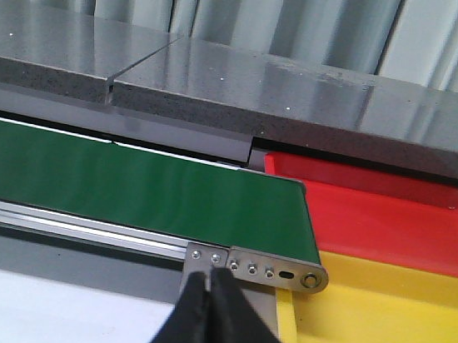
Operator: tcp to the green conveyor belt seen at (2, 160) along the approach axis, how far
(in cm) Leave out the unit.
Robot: 27.0
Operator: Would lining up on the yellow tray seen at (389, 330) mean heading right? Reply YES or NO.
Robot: YES
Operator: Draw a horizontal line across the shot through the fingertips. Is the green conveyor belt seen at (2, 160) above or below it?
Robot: above
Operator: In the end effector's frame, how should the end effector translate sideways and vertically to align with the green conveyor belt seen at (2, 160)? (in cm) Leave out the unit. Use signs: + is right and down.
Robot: [-19.4, 3.8]
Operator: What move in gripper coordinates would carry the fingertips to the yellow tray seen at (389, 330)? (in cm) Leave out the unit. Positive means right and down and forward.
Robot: [15.9, 17.6, 20.5]
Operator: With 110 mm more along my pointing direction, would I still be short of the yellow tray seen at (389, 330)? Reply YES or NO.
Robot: YES
